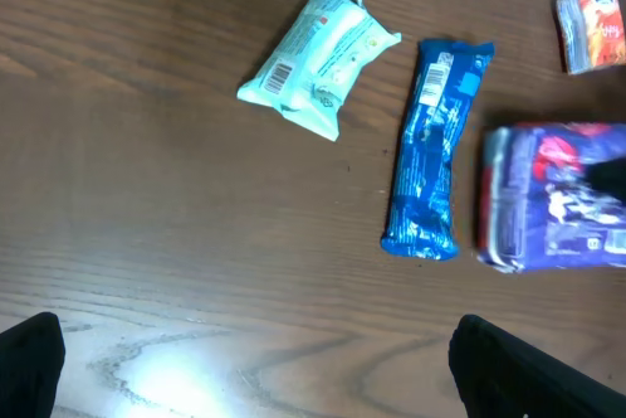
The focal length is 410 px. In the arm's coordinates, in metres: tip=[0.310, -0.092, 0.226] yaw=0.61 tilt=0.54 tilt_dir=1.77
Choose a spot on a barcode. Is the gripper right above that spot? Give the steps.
Barcode: at (278, 78)
Spot straight below the gripper: (184, 243)
Offset right in the picture ≈ 0.067 m
Offset up in the picture ≈ 0.127 m
Picture right, in the arm's axes = (cos(yaw), sin(yaw)) = (cos(0.61), sin(0.61)) = (0.820, 0.573)
Picture up, in the arm's axes = (-sin(yaw), cos(yaw)) = (-0.573, 0.820)
Move = offset right × picture right + offset up × picture up = 0.067 × (0.820, 0.573) + 0.127 × (-0.573, 0.820) = (-0.018, 0.143) m
Target = tip + move = (0.310, -0.092) + (-0.018, 0.143) = (0.292, 0.051) m
Distance to move = √((-0.018)² + 0.143²) = 0.144 m
Lined up (within 0.02 m)? 0.144 ≥ 0.02, so no
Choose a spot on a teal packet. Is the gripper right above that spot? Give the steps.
Teal packet: at (336, 39)
Spot straight below the gripper: (184, 243)
Offset right in the picture ≈ 0.112 m
Offset up in the picture ≈ 0.160 m
Picture right, in the arm's axes = (cos(yaw), sin(yaw)) = (cos(0.61), sin(0.61)) = (0.820, 0.573)
Picture up, in the arm's axes = (-sin(yaw), cos(yaw)) = (-0.573, 0.820)
Move = offset right × picture right + offset up × picture up = 0.112 × (0.820, 0.573) + 0.160 × (-0.573, 0.820) = (0.000, 0.195) m
Target = tip + move = (0.310, -0.092) + (0.000, 0.195) = (0.310, 0.103) m
Distance to move = √(0.000² + 0.195²) = 0.195 m
Lined up (within 0.02 m)? 0.195 ≥ 0.02, so no
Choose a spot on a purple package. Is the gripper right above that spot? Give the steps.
Purple package: at (554, 224)
Spot straight below the gripper: (184, 243)
Offset right in the picture ≈ 0.297 m
Offset up in the picture ≈ 0.018 m
Picture right, in the arm's axes = (cos(yaw), sin(yaw)) = (cos(0.61), sin(0.61)) = (0.820, 0.573)
Picture up, in the arm's axes = (-sin(yaw), cos(yaw)) = (-0.573, 0.820)
Move = offset right × picture right + offset up × picture up = 0.297 × (0.820, 0.573) + 0.018 × (-0.573, 0.820) = (0.233, 0.185) m
Target = tip + move = (0.310, -0.092) + (0.233, 0.185) = (0.543, 0.093) m
Distance to move = √(0.233² + 0.185²) = 0.298 m
Lined up (within 0.02 m)? 0.298 ≥ 0.02, so no
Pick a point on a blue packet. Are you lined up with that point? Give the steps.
Blue packet: at (454, 61)
Spot straight below the gripper: (184, 243)
Offset right in the picture ≈ 0.220 m
Offset up in the picture ≈ 0.154 m
Picture right, in the arm's axes = (cos(yaw), sin(yaw)) = (cos(0.61), sin(0.61)) = (0.820, 0.573)
Picture up, in the arm's axes = (-sin(yaw), cos(yaw)) = (-0.573, 0.820)
Move = offset right × picture right + offset up × picture up = 0.220 × (0.820, 0.573) + 0.154 × (-0.573, 0.820) = (0.092, 0.252) m
Target = tip + move = (0.310, -0.092) + (0.092, 0.252) = (0.402, 0.160) m
Distance to move = √(0.092² + 0.252²) = 0.268 m
Lined up (within 0.02 m)? 0.268 ≥ 0.02, so no
